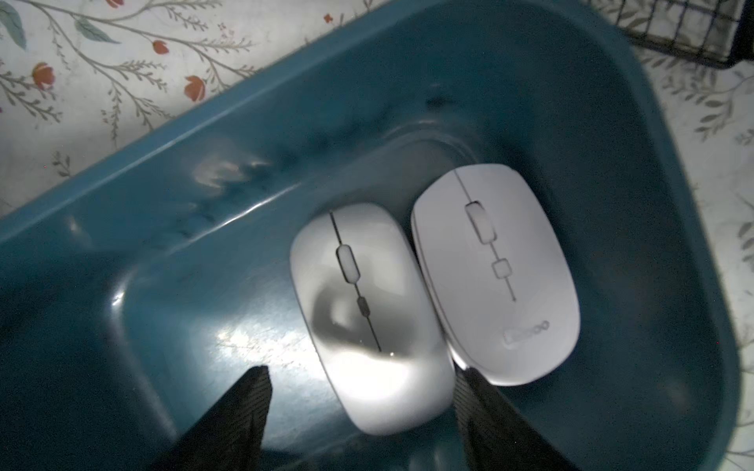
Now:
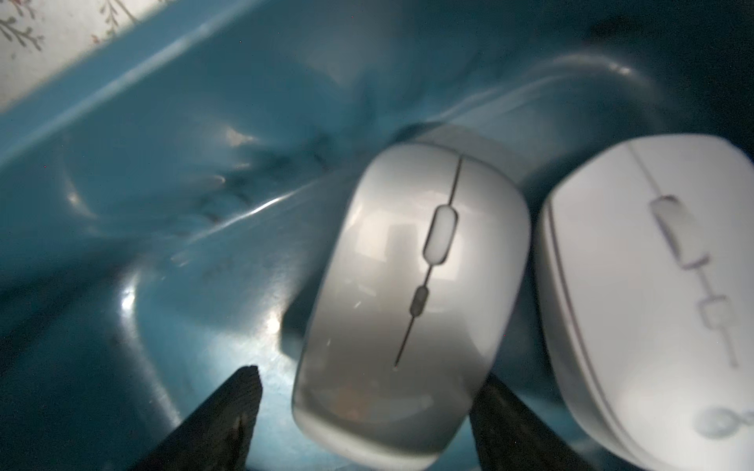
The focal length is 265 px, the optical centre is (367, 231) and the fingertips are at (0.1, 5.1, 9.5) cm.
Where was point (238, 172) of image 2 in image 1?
[206, 200]
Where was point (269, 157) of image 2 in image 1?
[227, 189]
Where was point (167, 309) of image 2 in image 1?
[149, 310]
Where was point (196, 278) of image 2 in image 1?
[173, 282]
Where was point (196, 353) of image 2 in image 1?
[173, 344]
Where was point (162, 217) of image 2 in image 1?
[147, 236]
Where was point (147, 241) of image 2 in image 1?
[134, 254]
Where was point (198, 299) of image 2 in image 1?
[175, 299]
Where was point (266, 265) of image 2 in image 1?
[227, 268]
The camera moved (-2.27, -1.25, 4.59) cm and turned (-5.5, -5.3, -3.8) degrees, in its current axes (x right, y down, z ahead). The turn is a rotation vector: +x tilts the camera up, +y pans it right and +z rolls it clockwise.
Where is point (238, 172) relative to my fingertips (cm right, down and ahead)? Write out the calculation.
Same point in image 1: (206, 200)
Lens distortion: small
Without the rotation = (206, 200) rotated by (5.5, 5.3, 3.8) degrees = (239, 166)
Disparity in y = 166 - 172 = -6 px, too small to triangulate
Depth by eye ≈ 8.3 cm
Right of the camera = (x - centre x) * depth / focal length = (238 - 367) * 8.3 / 265 = -4.0 cm
Down from the camera = (y - centre y) * depth / focal length = (172 - 231) * 8.3 / 265 = -1.8 cm
From the fingertips = (right, down, depth) - fingertips = (-4.0, -1.8, 8.3) - (0.1, 5.1, 9.5) = (-4.1, -6.9, -1.2) cm
Between the fingers? no
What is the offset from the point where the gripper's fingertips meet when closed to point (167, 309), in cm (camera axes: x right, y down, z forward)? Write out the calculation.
Same point in image 1: (149, 310)
Lens distortion: small
Without the rotation = (149, 310) rotated by (5.5, 5.3, 3.8) degrees = (188, 266)
Disparity in y = 266 - 309 = -43 px
Pixels from centre = 266 - 231 = 35 px
Depth = (focal length * move down - pixels from centre * move ahead) / disparity = (265 * (-1.25) - 35 * 4.59) / (-43) = (-331.25 - 160.65) / (-43) = -491.9 / (-43) = 11.4 cm
Right of the camera ≈ -8.6 cm
Down from the camera ≈ 3.1 cm
From the fingertips = (right, down, depth) - fingertips = (-8.6, 3.1, 11.4) - (0.1, 5.1, 9.5) = (-8.7, -2.0, 1.9) cm
Between the fingers? no
